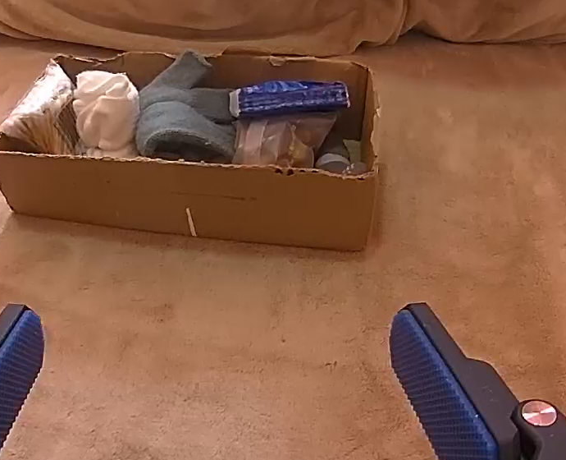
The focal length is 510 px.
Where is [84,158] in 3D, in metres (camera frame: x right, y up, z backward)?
(-0.116, 0.040, -0.278)

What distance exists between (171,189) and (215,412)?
0.13m

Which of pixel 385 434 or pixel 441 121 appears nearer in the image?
pixel 385 434

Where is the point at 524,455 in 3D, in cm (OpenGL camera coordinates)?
(4.5, -4.1, -7.8)

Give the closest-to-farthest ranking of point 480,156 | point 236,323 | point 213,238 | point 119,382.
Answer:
1. point 119,382
2. point 236,323
3. point 213,238
4. point 480,156

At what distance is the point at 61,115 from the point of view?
1.044ft

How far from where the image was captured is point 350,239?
0.31 metres

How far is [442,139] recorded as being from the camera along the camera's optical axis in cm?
38.9

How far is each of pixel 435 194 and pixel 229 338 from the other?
0.574ft

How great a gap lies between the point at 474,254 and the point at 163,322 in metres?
0.20

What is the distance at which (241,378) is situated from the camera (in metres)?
0.27

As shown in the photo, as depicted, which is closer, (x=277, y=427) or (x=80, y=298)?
(x=277, y=427)

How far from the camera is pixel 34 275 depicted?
306 mm

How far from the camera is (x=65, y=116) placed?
1.056 ft

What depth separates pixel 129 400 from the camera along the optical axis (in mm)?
258

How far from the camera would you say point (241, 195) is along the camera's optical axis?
11.39 inches

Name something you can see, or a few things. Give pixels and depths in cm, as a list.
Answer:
- white cloth [106,112]: 30.3 cm
- bed [552,248]: 30.7 cm
- grey-blue sock [184,117]: 31.0 cm
- blue package [290,97]: 31.2 cm
- cardboard box [190,206]: 30.3 cm

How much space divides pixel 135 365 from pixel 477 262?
0.703 ft
